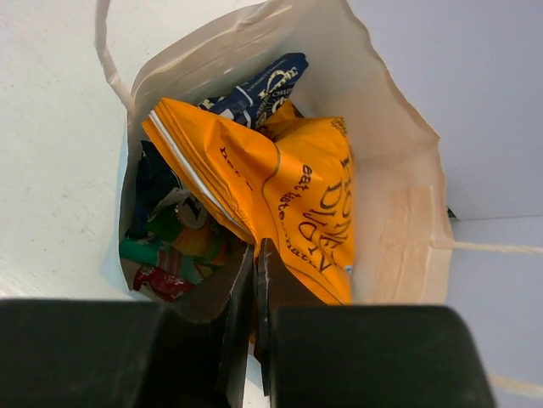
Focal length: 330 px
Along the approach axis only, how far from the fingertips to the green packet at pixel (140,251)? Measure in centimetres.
10.3 centimetres more.
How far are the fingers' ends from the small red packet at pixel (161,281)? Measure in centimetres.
Approximately 23.6 centimetres.
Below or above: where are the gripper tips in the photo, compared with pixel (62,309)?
The gripper tips appear above pixel (62,309) in the photo.
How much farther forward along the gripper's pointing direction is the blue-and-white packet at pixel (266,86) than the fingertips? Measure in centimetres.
11.1 centimetres more.
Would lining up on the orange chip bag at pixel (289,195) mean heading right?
yes
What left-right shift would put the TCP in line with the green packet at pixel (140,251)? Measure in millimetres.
Roughly 132 millimetres to the left.
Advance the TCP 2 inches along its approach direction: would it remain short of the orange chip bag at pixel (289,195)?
no
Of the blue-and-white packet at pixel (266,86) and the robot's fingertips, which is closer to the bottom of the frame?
The robot's fingertips are nearer the bottom of the frame than the blue-and-white packet at pixel (266,86).
